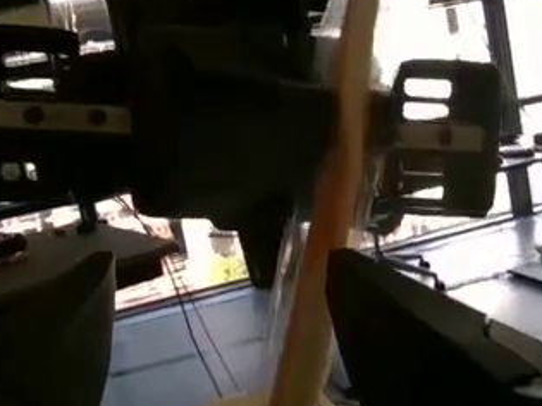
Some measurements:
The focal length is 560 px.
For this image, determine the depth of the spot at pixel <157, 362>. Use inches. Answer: Close to 117 in.
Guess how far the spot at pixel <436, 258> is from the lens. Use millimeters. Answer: Estimated at 3885 mm.
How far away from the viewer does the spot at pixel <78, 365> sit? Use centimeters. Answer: Estimated at 8 cm.
